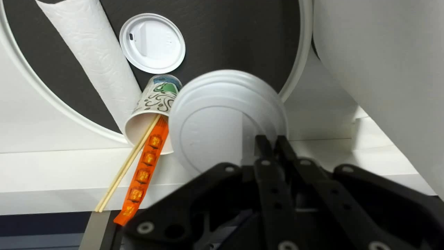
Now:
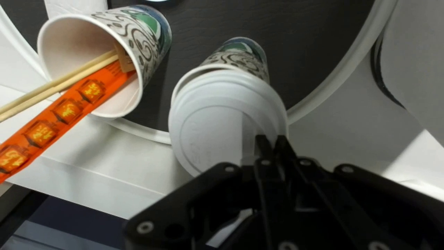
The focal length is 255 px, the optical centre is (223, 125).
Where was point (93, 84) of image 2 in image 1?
[154, 138]
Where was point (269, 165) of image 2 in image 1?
on the gripper
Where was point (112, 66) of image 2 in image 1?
[159, 122]
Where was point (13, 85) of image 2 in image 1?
[83, 147]
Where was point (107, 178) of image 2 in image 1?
[173, 185]
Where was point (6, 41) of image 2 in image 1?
[72, 122]
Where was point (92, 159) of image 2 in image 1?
[158, 177]
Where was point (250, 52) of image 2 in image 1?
hidden
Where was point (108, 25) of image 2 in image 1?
[157, 108]
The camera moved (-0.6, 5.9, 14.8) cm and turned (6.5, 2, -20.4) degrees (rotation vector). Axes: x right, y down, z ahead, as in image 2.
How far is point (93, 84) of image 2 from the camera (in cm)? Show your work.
In image 1: (154, 138)
Lens distortion: small
Without the rotation = (154, 138) rotated by (-6.5, -2, 20.4) degrees = (139, 140)
Shift in y = 140 - 84 = 56 px
Pixels from centre = 140 - 125 = 15 px
Depth = (focal length * move down - pixels from centre * move ahead) / shift = (255 * 5.9 - 15 * 14.8) / 56 = (1504.5 - 222) / 56 = 1282.5 / 56 = 22.9 cm
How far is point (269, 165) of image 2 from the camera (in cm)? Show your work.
In image 1: it moves with the camera, so can't triangulate
Depth by eye ~ 12.5 cm
